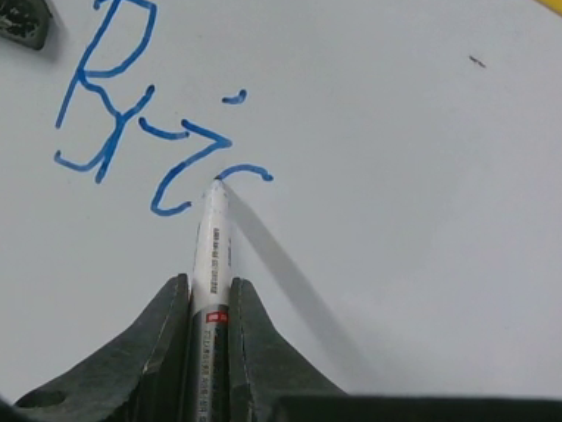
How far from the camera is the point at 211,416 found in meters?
0.10

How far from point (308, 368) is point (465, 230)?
113mm

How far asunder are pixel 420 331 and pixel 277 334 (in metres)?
0.10

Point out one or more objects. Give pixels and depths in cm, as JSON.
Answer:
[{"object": "marker", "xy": [208, 358], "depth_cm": 11.5}, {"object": "board", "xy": [455, 166], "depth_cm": 18.5}]

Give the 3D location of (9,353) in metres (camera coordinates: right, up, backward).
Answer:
(-0.114, -0.060, -0.231)

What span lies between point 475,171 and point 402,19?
0.05 meters

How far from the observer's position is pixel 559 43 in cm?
17.2

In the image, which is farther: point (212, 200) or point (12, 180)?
point (12, 180)

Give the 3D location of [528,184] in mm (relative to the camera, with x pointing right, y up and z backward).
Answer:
(75, 8, -182)

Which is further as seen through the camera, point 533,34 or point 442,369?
point 442,369

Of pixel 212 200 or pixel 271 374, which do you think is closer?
pixel 271 374

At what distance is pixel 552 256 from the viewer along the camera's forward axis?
0.610 feet

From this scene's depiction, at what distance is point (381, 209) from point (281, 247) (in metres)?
0.04

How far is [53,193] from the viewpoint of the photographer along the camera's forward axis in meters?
0.21

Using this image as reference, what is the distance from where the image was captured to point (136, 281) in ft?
0.70

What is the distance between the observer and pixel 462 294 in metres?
0.19

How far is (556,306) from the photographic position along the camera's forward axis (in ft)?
0.62

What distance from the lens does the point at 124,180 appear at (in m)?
0.21
